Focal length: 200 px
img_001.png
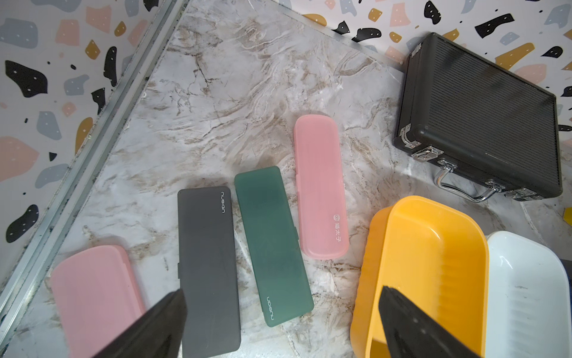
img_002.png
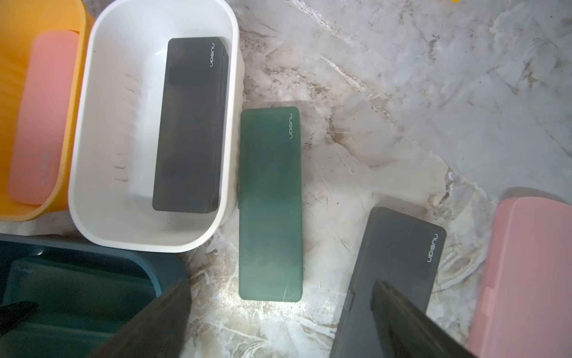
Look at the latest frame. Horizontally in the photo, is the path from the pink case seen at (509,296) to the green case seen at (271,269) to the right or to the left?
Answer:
Left
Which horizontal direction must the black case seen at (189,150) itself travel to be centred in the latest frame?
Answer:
Right
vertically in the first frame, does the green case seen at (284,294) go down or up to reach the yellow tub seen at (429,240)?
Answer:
Up
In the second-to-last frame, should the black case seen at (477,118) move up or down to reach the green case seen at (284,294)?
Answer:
Down
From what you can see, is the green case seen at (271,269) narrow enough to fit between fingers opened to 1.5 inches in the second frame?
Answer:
Nope
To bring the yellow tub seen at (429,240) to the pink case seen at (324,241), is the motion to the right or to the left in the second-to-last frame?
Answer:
Left
